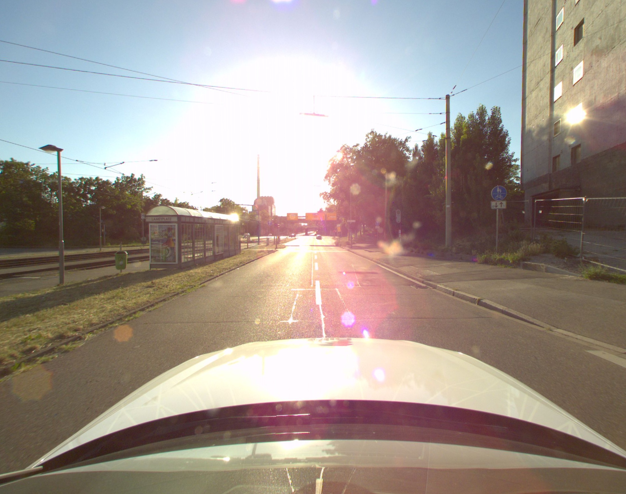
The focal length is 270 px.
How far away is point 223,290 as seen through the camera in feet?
25.5

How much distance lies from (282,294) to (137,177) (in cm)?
6781

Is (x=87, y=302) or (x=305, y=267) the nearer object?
(x=87, y=302)

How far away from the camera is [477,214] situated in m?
15.5

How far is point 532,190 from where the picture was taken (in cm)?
2413

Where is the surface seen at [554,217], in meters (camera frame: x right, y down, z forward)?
(15.34, -1.89, 16.60)

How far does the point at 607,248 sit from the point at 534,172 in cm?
1820

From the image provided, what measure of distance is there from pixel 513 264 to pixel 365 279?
17.6 ft

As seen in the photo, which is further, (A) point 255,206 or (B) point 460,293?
(A) point 255,206

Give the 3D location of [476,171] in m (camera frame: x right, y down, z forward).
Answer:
(9.59, -4.38, 15.35)

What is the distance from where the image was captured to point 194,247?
572 inches

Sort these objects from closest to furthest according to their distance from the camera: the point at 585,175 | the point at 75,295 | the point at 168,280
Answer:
1. the point at 75,295
2. the point at 168,280
3. the point at 585,175

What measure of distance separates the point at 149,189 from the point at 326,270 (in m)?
63.8

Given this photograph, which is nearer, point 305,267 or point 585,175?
point 305,267

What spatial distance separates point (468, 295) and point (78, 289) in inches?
419

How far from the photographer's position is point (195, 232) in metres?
14.7

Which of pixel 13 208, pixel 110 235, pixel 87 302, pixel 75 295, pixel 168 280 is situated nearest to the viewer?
pixel 87 302

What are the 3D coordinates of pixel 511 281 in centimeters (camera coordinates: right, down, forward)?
(545, 92, 730)

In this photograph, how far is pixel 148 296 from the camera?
7.25 metres

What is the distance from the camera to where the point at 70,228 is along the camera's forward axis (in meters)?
45.0

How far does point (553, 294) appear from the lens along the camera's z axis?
574 centimetres

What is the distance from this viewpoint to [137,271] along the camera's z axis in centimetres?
1323

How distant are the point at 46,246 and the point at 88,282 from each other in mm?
42186
